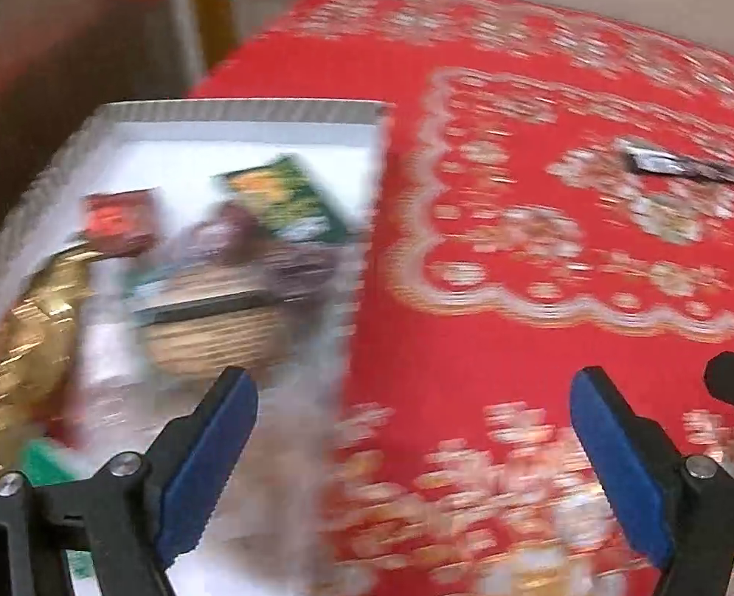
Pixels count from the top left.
What's the distance to the spot at [149, 217] from the camera position, in cm?
Answer: roughly 25.5 cm
checking depth order, the spot at [288, 557] or the spot at [217, 88] nearer the camera?
Answer: the spot at [288, 557]
Would you say the spot at [447, 510] or the spot at [642, 77] is farther from the camera?
Answer: the spot at [642, 77]
Which is farther from the spot the photo was taken from, the spot at [350, 285] or the spot at [337, 379]?
Answer: the spot at [350, 285]
The spot at [217, 88] to the spot at [337, 379], how far, in cm?
Answer: roughly 32.8 cm
